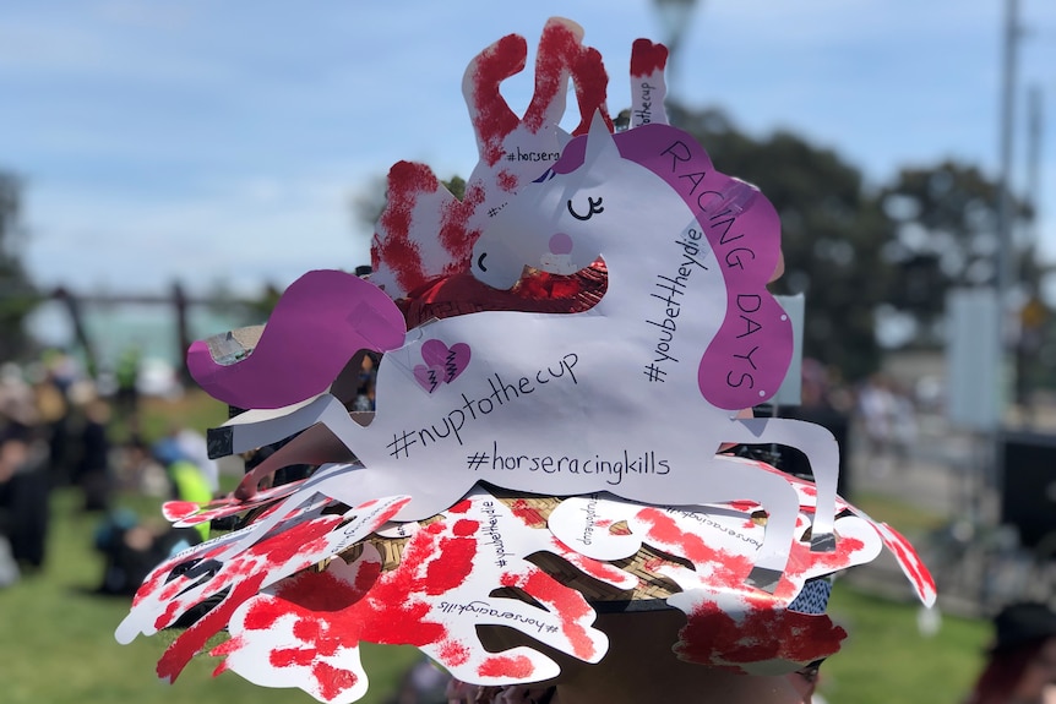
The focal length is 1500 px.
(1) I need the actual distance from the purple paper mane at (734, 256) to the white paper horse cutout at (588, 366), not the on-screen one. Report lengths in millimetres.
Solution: 117
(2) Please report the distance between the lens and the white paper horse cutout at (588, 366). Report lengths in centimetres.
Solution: 94.5
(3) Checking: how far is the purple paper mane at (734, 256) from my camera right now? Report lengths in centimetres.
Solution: 95.4
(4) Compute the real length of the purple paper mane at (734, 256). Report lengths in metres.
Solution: 0.186
